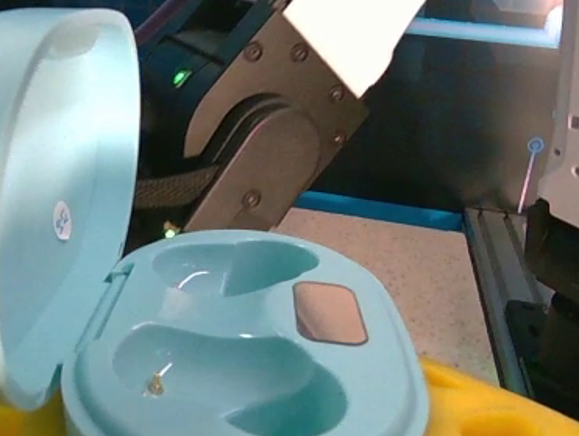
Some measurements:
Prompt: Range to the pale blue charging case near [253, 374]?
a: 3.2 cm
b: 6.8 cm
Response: b

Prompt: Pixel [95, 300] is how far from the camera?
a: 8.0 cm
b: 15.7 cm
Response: a

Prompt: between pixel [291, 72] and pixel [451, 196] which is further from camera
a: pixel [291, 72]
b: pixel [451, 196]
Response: b

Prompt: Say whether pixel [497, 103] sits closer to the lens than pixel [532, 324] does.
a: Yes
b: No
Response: b

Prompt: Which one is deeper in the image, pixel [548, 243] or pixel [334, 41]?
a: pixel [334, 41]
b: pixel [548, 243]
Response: b

